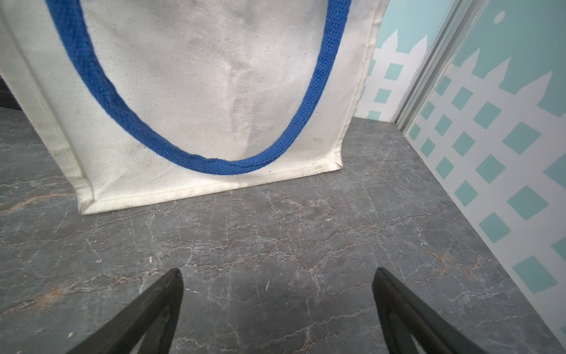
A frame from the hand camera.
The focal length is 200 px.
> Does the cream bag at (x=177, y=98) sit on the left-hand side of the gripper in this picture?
yes
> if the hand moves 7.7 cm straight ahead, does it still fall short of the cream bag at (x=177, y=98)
yes
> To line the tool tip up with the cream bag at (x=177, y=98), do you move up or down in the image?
Up, in its own frame.
